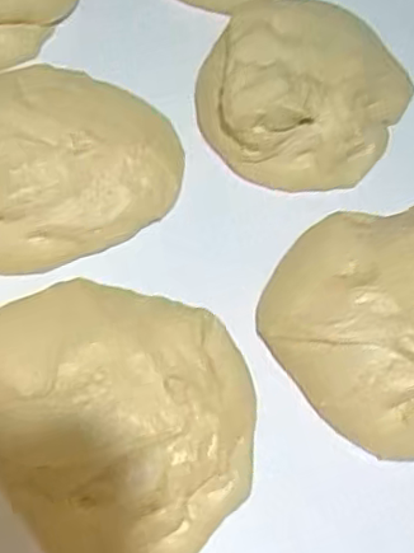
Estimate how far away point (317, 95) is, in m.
0.633
